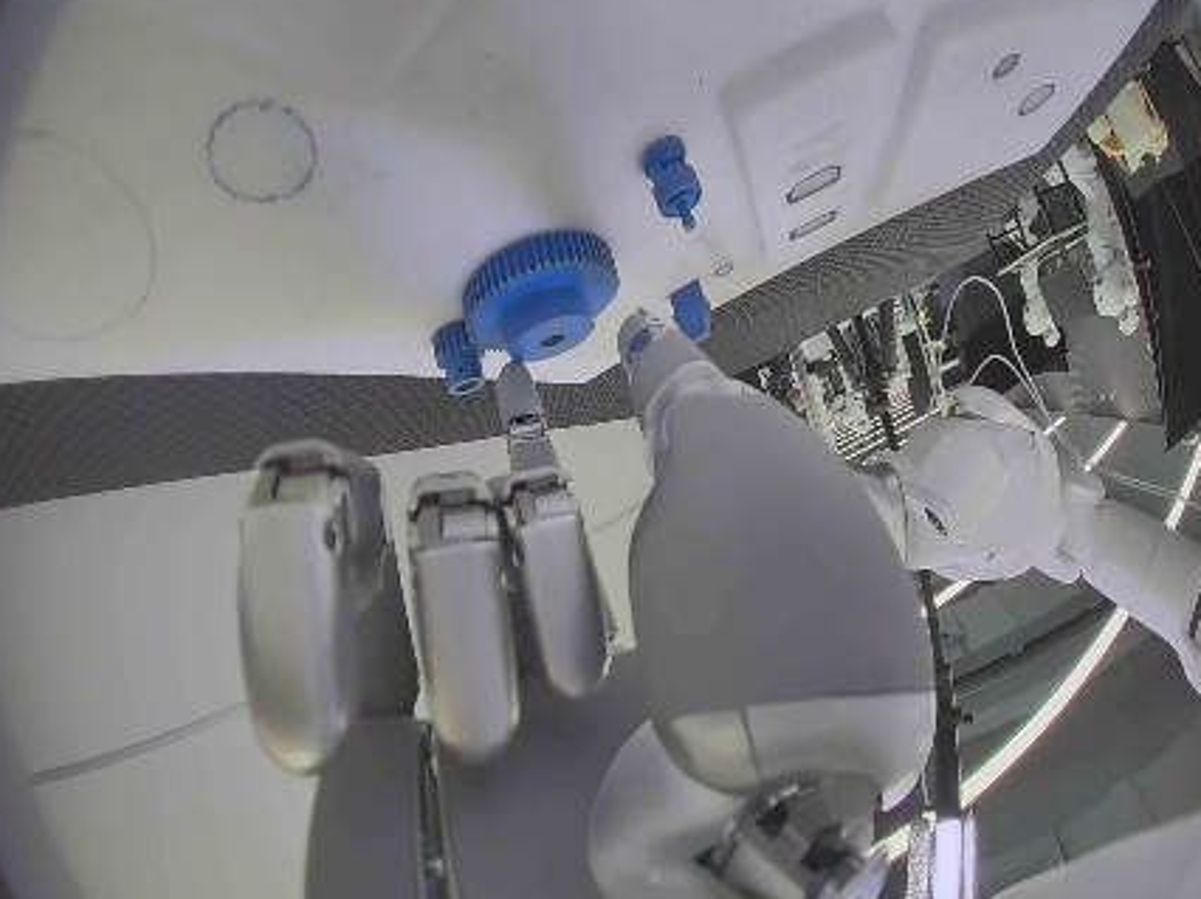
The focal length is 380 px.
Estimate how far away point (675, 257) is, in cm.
17.2
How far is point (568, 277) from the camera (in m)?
0.129
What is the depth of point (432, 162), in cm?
7.5
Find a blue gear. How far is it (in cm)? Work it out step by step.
Position in the image: (537, 297)
Edge pixels: (467, 317), (616, 275)
Apparent size = √((616 - 467)² + (317 - 275)²) = 155 px
Physical size ≈ 5.7 cm
Depth = focal length × physical size / apparent size = 380 × 5.7 / 155 = 14.0 cm
